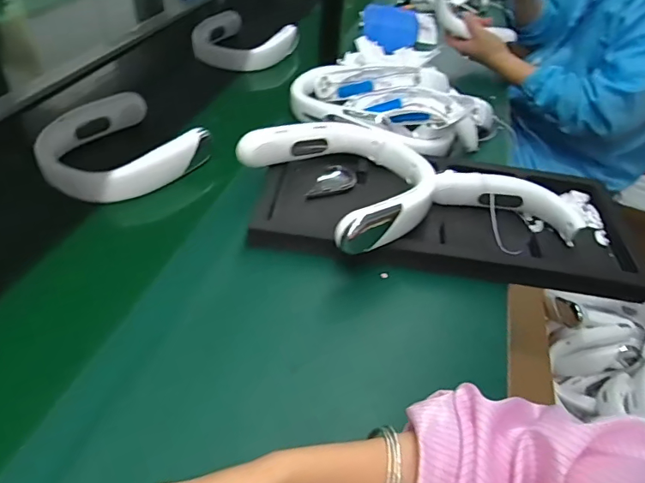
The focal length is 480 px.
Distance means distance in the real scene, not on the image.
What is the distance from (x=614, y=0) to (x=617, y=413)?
2.487 feet

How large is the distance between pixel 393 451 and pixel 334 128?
462 millimetres

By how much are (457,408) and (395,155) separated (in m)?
0.37

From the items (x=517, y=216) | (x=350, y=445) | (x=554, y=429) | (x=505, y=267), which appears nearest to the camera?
(x=554, y=429)

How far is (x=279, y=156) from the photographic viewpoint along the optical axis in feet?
2.12

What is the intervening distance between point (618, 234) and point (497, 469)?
0.46m

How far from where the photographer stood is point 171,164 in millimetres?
675

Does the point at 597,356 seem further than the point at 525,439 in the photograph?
Yes

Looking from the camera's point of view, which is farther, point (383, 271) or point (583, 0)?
point (583, 0)

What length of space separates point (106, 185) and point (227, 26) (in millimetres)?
619

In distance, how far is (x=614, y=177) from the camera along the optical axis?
3.671 feet

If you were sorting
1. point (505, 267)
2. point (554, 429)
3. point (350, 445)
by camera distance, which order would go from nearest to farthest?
point (554, 429), point (350, 445), point (505, 267)

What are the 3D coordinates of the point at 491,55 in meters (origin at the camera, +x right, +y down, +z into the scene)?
(0.357, -0.395, 1.016)

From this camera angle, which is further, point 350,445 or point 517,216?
point 517,216

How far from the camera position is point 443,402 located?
1.229 feet

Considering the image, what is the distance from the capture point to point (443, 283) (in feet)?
1.83

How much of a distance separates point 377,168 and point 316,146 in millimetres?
90

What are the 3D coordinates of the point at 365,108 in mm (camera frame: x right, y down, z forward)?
(71, -219, 792)

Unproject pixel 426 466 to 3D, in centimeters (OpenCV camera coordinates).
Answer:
(7.0, 15.2, 32.5)

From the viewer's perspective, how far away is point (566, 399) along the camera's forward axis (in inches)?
36.06

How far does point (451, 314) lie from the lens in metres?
0.55

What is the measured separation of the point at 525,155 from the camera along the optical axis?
111.5cm

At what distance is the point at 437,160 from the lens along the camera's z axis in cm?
74.5
